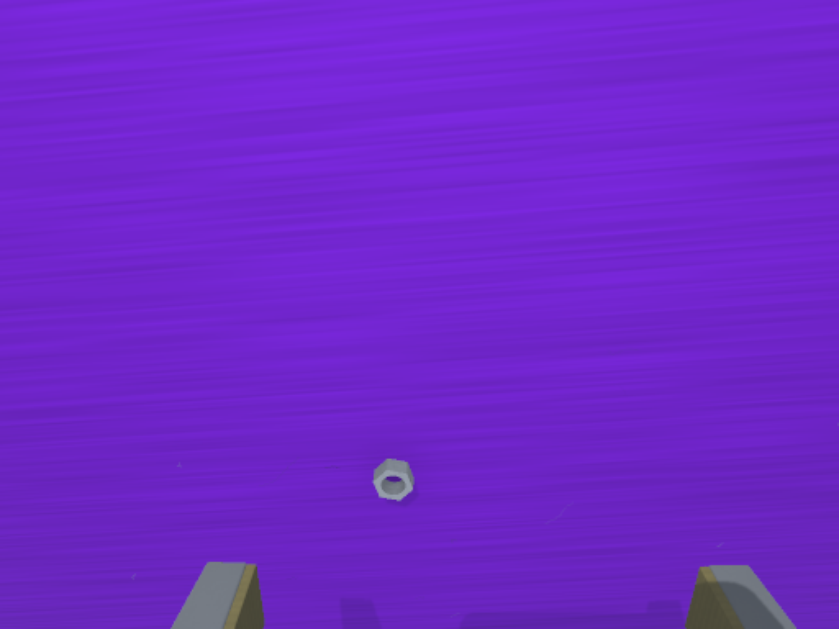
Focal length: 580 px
gripper to the surface at 579,279 move?? left right up down fwd back
(in inches) Format: JSON Positive means right and down and forward.
Answer:
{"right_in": 1.0, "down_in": -1.8, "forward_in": 1.9}
Does the ray from the fingers go within 2 inches of the nut at 394,487? Format: JSON
Answer:
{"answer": true}
Left or right: where is the surface at 169,557 relative to the jaws? Format: JSON
Answer:
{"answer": "left"}
